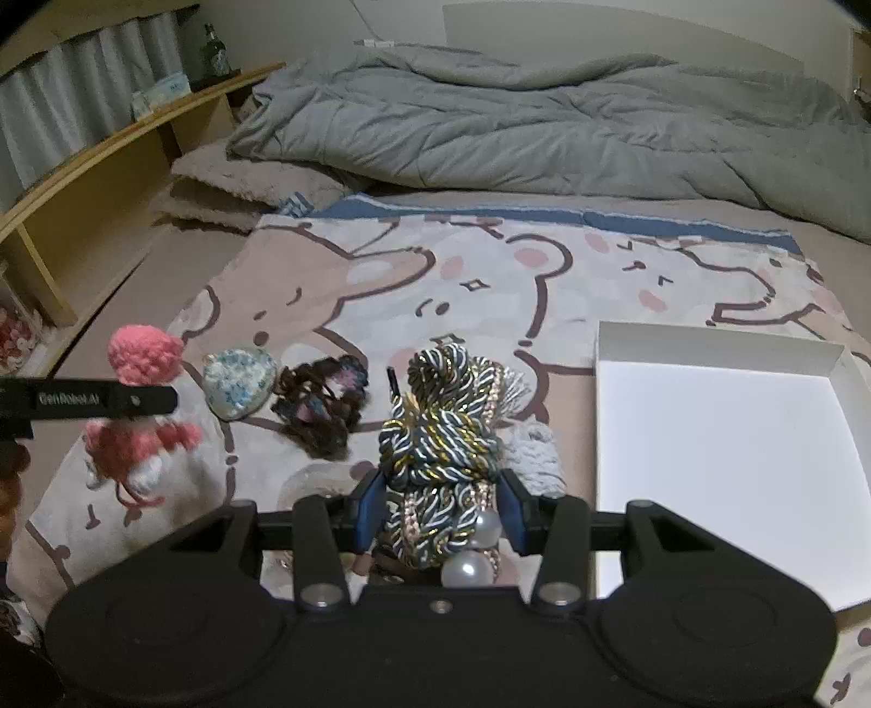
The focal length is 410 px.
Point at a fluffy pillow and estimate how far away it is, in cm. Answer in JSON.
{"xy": [244, 174], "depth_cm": 67.1}
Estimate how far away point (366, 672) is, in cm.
4.0
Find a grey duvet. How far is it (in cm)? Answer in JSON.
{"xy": [544, 126], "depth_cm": 68.0}
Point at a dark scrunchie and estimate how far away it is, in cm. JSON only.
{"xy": [321, 406], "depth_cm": 33.3}
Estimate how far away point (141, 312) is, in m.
0.581
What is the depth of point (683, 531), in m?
0.071
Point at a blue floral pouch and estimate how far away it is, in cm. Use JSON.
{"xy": [237, 383], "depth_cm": 39.2}
